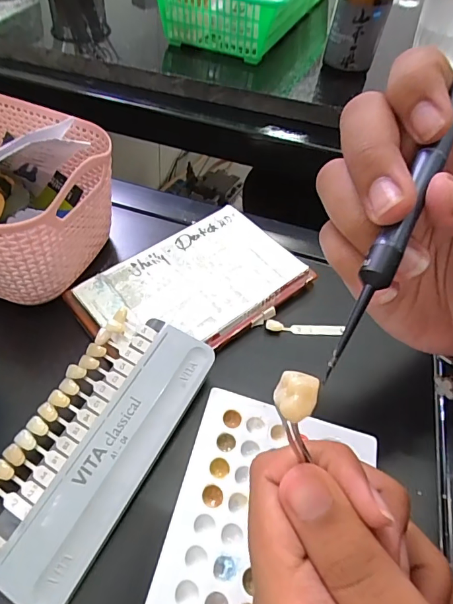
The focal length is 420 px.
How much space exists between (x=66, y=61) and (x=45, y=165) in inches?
5.66

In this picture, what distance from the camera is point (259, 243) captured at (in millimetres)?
319

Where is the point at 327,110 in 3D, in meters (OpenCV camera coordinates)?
(0.082, -0.158, 0.352)

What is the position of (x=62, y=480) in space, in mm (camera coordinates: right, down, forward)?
(-81, 88, 207)

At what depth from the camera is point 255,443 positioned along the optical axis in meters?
0.231

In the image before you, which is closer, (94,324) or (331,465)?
(331,465)

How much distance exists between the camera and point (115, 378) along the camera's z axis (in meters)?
0.238

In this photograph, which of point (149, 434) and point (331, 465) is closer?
point (331, 465)

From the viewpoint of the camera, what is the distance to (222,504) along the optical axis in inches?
8.30

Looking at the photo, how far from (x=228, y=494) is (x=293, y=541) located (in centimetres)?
10.4

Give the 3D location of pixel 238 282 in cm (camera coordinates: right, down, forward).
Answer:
(0.8, -1.3, 29.2)

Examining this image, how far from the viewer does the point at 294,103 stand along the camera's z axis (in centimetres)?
35.4

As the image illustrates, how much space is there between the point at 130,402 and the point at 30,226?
109 mm

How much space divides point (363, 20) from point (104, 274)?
0.966ft

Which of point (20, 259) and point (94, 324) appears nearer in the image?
point (20, 259)

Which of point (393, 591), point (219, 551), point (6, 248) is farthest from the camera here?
point (6, 248)

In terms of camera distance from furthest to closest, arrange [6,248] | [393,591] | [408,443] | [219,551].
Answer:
[408,443], [6,248], [219,551], [393,591]

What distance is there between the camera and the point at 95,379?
0.236 metres

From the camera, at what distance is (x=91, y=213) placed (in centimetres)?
26.3

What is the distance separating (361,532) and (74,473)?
5.76 inches

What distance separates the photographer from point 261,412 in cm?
24.1

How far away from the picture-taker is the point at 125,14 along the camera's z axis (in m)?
0.826
